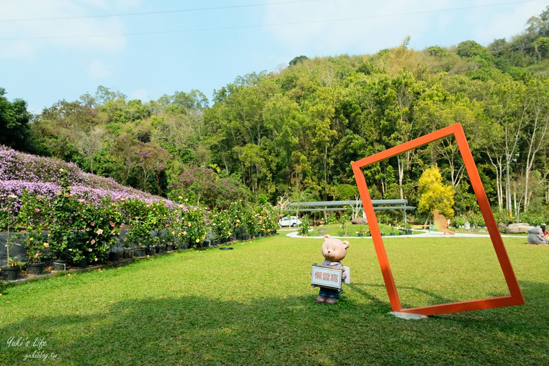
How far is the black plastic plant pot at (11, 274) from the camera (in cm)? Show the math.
Edge pixels: (2, 272), (19, 272)
True size ≈ 25.0 cm
Size in the image = 19 - 2 = 17 px
Focal length ≈ 370 px
Distance from the camera = focal length * true size / size in the image = 370 * 25.0 / 17 = 544.1 cm
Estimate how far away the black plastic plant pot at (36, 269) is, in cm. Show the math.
Edge pixels: (27, 268), (44, 268)
True size ≈ 26.2 cm
Size in the image = 44 - 27 = 17 px
Distance from the camera = focal length * true size / size in the image = 370 * 26.2 / 17 = 570.2 cm
